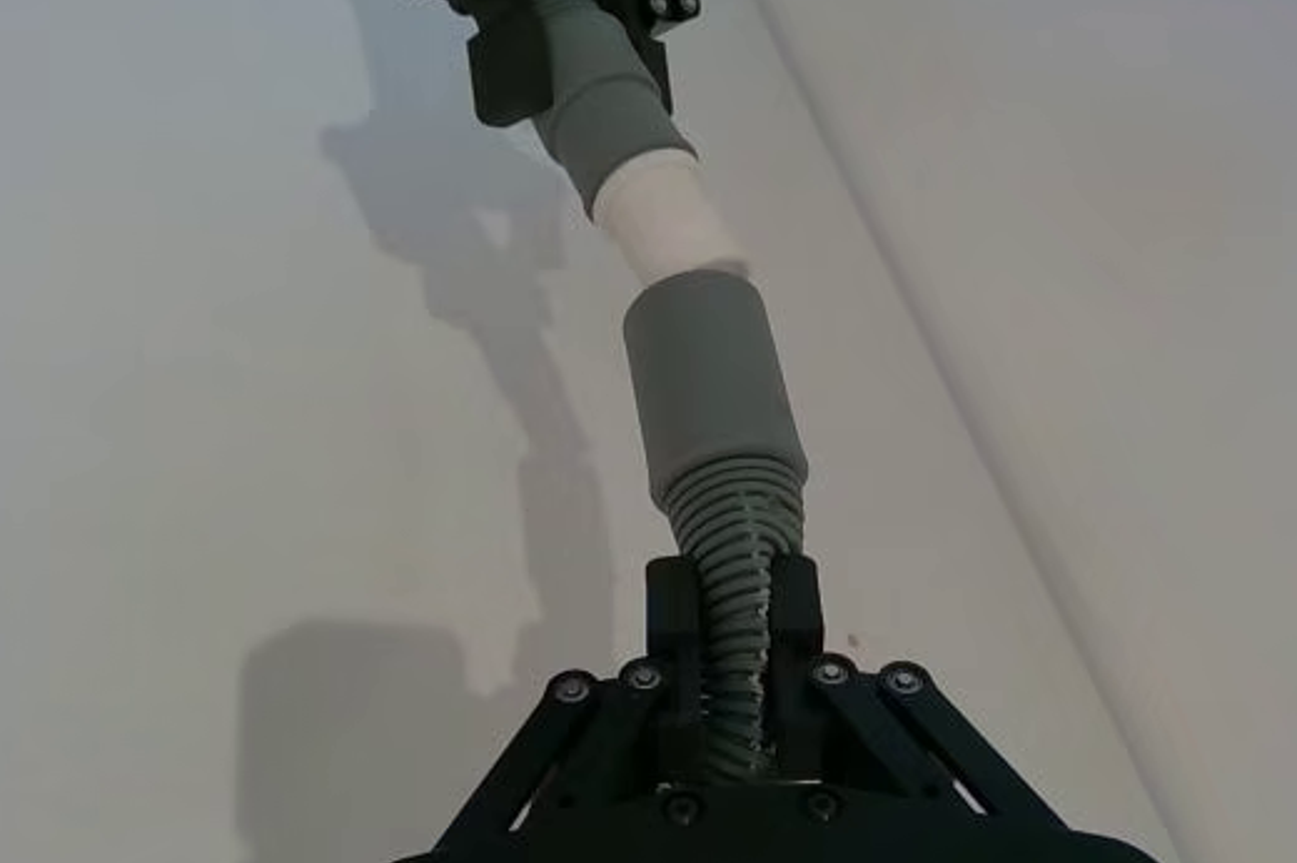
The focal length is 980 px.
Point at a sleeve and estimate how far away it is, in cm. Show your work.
Pixel: (657, 208)
Endpoints: (629, 160), (684, 270)
Size in the image = sqrt((684 - 629)^2 + (270 - 160)^2) = 123 px
True size ≈ 2.4 cm
Distance = focal length * true size / size in the image = 980 * 2.4 / 123 = 19.1 cm
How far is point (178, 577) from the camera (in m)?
0.247
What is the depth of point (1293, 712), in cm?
42.0
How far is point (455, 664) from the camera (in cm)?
26.9
